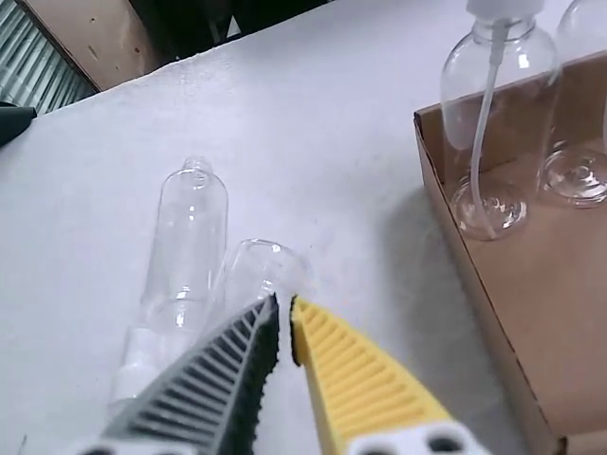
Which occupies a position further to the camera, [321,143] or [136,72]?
[136,72]

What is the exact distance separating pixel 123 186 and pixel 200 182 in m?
0.073

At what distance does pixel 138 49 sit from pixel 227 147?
102.3 cm

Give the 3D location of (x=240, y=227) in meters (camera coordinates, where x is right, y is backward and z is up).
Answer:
(-0.041, -0.273, 0.001)

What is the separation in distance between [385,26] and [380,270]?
0.824 ft

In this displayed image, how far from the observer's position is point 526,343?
184 mm

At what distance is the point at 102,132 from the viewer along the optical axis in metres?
0.390

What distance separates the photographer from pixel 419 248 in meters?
0.228

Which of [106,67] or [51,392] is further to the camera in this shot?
[106,67]

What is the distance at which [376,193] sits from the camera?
0.854 ft

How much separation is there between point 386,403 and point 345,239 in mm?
158

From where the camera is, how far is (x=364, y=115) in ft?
1.015

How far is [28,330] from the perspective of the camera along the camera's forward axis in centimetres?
26.6

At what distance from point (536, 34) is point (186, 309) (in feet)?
0.677

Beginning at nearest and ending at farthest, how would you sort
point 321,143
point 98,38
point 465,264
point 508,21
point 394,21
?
1. point 508,21
2. point 465,264
3. point 321,143
4. point 394,21
5. point 98,38

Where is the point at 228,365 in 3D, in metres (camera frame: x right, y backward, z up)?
(-0.018, -0.100, -0.032)

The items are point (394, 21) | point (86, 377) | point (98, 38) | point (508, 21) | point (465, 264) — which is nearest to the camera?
point (508, 21)

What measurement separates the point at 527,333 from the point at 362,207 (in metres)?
0.110

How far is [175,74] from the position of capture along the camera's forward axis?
0.422m

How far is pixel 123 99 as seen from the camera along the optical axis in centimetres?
41.9

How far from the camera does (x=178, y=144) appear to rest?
1.139 ft

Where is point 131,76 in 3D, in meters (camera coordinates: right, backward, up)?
(-0.439, -1.085, 0.385)
